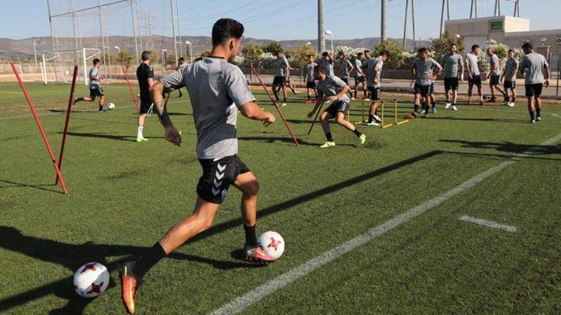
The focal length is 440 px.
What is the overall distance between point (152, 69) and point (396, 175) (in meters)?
6.27

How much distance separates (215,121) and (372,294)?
5.98 feet

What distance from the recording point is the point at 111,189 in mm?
6484

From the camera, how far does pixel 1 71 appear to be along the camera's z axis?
2586 inches

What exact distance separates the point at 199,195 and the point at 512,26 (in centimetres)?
6074

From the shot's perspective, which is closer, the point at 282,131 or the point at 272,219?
the point at 272,219

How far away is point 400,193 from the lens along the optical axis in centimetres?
584

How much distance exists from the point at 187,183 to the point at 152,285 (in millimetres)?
3218

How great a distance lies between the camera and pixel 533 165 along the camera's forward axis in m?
7.04

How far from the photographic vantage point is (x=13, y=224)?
5129 mm

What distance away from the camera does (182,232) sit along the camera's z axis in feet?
10.8

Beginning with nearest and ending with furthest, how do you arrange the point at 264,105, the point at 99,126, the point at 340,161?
the point at 340,161 < the point at 99,126 < the point at 264,105

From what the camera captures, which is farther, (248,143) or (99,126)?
(99,126)

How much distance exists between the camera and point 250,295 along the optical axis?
3416 mm

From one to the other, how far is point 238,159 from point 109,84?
126 feet

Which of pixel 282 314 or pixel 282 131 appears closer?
pixel 282 314

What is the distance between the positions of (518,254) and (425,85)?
9995mm

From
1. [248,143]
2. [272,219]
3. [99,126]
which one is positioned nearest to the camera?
[272,219]

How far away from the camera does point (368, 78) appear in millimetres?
13023

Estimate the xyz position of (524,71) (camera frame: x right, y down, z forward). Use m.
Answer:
(6.17, -2.17, 10.98)

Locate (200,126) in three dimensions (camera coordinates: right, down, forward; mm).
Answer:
(-635, -243, 3455)

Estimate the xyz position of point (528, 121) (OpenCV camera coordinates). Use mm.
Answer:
(6685, -981, 11742)

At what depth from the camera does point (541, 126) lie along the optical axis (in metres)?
10.8
